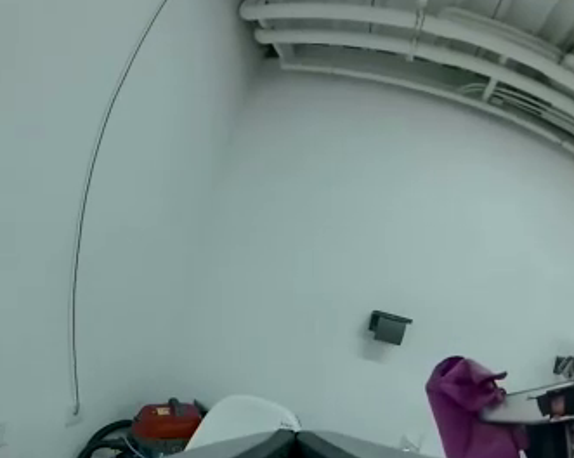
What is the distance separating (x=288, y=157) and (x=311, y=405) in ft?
4.508

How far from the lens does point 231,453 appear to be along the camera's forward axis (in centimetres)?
6.9

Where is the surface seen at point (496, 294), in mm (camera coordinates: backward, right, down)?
(-1122, 1105, 279)

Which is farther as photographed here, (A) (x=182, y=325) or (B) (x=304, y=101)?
(B) (x=304, y=101)

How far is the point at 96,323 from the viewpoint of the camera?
2.673ft

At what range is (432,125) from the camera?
4.988 ft

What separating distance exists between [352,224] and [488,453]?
1252mm

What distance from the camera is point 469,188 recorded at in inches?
53.08

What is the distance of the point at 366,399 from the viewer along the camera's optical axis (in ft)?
3.463

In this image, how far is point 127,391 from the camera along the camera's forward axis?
3.099 ft

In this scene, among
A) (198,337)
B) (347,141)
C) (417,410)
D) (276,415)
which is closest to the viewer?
(276,415)

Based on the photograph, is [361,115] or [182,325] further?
[361,115]

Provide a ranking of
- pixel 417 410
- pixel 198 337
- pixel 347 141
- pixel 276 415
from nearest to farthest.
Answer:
1. pixel 276 415
2. pixel 417 410
3. pixel 198 337
4. pixel 347 141

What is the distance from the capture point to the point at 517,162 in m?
1.361

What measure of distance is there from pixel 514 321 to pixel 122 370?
6.448 ft

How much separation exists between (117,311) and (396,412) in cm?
137.3

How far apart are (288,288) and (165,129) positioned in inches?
36.82

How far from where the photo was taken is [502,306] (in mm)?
1096

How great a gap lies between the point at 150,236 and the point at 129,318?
366 millimetres

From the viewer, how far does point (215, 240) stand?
57.67 inches

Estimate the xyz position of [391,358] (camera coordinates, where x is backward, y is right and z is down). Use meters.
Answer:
(-1.108, 0.516, 0.610)

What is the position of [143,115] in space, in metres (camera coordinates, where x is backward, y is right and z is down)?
(-0.964, -0.546, -0.463)
